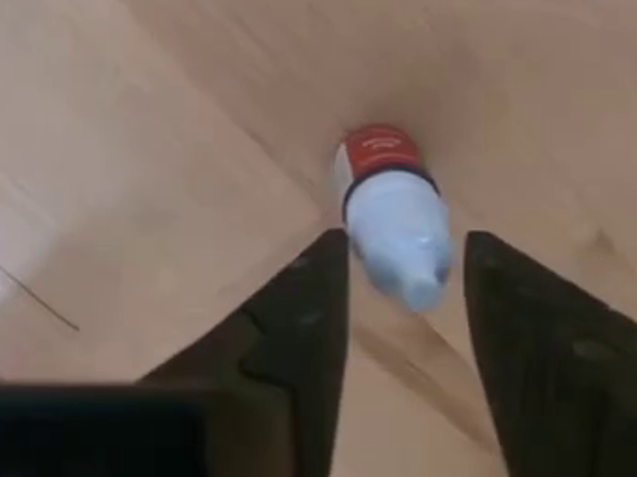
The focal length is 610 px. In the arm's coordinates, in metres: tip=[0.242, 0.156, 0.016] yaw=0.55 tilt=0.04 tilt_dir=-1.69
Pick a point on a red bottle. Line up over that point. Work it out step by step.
Red bottle: at (390, 208)
Going straight down, the gripper lands at: (422, 259)
Offset right in the picture ≈ -0.006 m
Offset up in the picture ≈ 0.012 m
Picture right, in the arm's axes = (cos(yaw), sin(yaw)) = (cos(0.55), sin(0.55)) = (0.853, 0.523)
Picture up, in the arm's axes = (-sin(yaw), cos(yaw)) = (-0.523, 0.853)
Move = offset right · picture right + offset up · picture up = -0.006 · (0.853, 0.523) + 0.012 · (-0.523, 0.853) = (-0.011, 0.007) m
Goal = tip + move = (0.242, 0.156) + (-0.011, 0.007) = (0.231, 0.163) m
Length of the move = √((-0.011)² + 0.007²) = 0.013 m
Lined up to begin with (within 0.02 m)? 0.013 < 0.02, so yes
